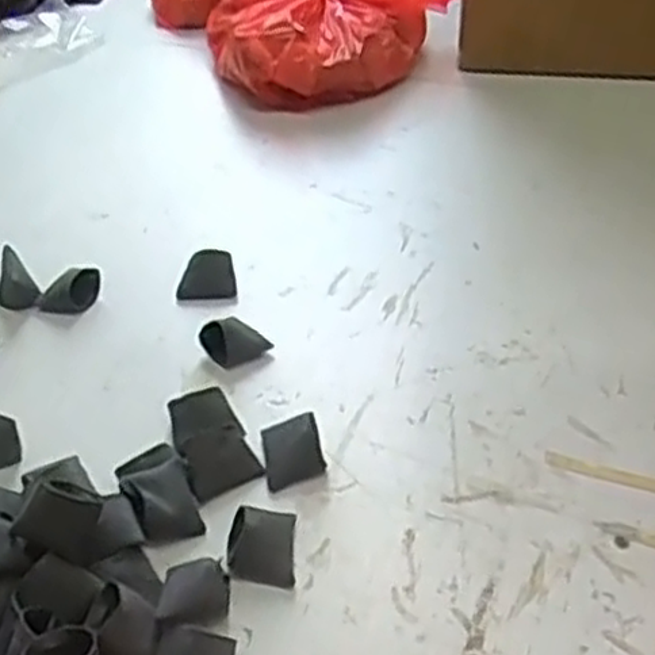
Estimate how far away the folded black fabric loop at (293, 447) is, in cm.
56.3
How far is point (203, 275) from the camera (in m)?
0.67
